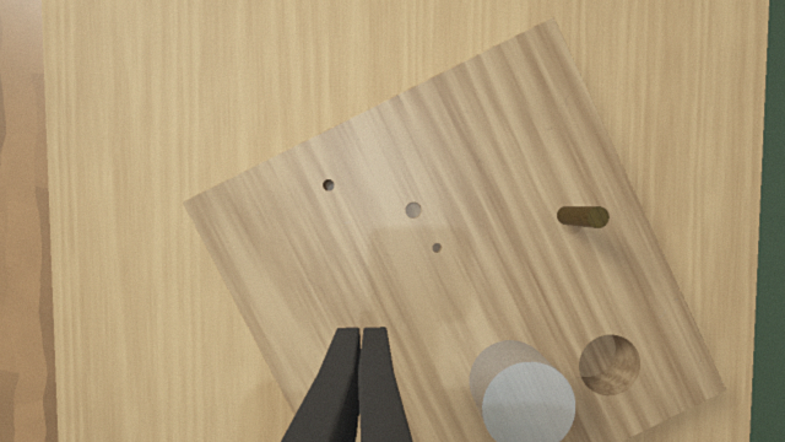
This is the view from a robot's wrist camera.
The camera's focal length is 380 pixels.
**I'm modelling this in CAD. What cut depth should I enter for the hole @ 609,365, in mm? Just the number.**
19

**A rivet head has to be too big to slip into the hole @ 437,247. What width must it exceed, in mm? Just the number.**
4

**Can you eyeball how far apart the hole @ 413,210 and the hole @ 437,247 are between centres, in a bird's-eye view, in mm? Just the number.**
20

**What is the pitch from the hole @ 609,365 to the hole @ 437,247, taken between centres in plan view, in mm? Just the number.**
97

